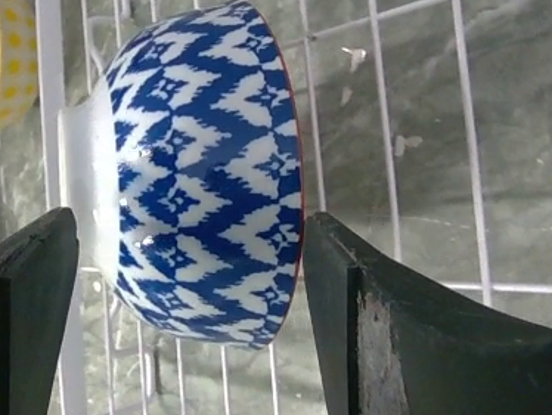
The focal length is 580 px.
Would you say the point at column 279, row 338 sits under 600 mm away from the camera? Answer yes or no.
Yes.

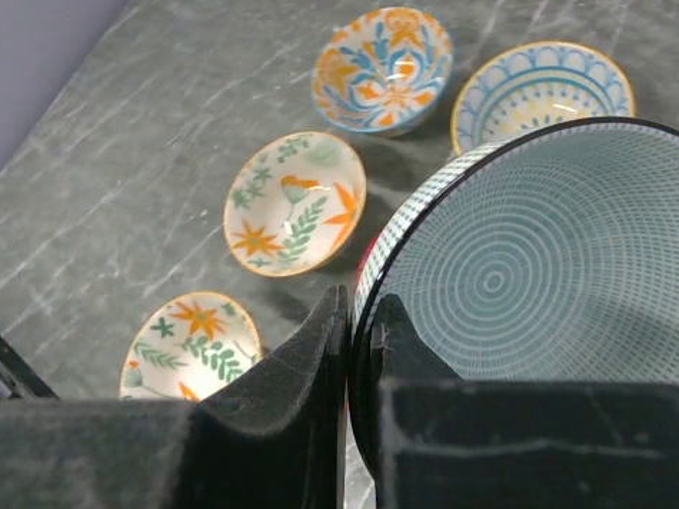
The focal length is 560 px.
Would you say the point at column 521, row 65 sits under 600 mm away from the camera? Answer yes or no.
Yes.

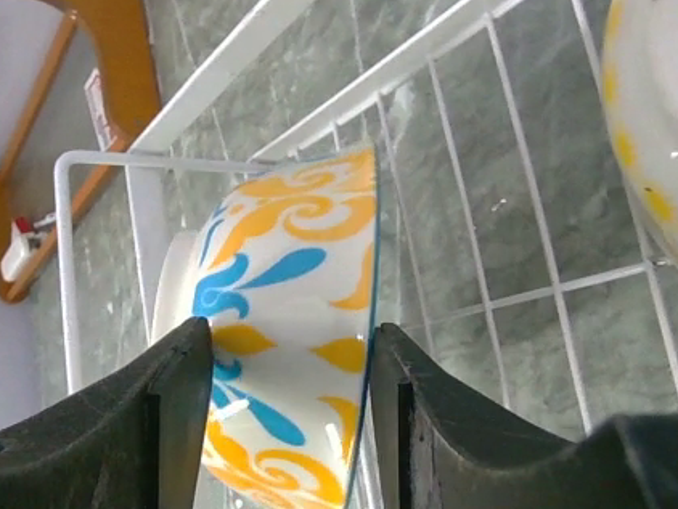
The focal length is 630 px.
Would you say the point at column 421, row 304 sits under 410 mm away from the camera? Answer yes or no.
Yes.

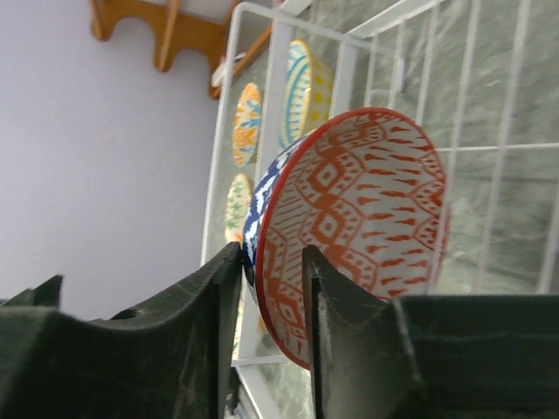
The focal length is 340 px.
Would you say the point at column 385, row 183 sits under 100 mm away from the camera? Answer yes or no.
No.

